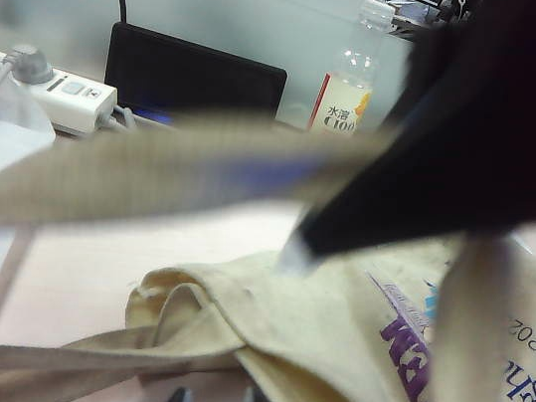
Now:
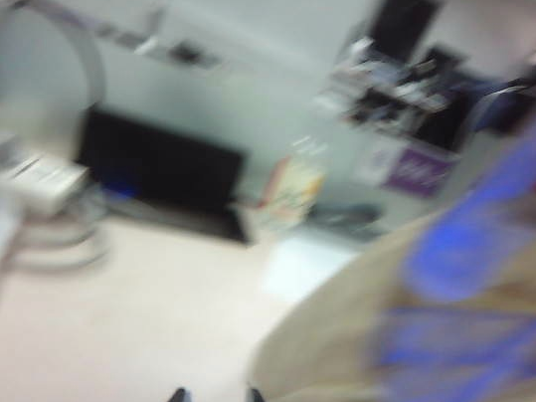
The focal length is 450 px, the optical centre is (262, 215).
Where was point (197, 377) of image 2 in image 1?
hidden
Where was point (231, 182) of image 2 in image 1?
[272, 104]
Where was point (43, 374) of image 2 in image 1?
[91, 286]
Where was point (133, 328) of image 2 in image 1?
[181, 245]
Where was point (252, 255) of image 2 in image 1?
hidden
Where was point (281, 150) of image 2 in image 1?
[326, 68]
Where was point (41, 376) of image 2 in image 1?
[89, 287]
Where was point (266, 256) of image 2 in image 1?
hidden
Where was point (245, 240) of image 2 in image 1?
hidden
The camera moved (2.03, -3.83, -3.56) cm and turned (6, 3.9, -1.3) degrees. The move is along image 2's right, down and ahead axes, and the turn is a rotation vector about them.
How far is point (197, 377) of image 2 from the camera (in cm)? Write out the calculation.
In image 1: hidden, so can't triangulate
Depth by eye: about 38.0 cm
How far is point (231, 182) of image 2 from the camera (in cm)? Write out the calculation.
In image 1: (272, 104)
Lens distortion: small
Without the rotation = (272, 104) rotated by (-6, -3.9, 1.3) degrees = (243, 153)
Disparity in y = 153 - 182 = -29 px
Pixels from centre = 153 - 215 = -62 px
Depth = (focal length * move down - pixels from centre * move ahead) / disparity = (450 * (-3.83) - (-62) * (-3.56)) / (-29) = (-1723.5 - 220.72) / (-29) = -1944.22 / (-29) = 67.0 cm
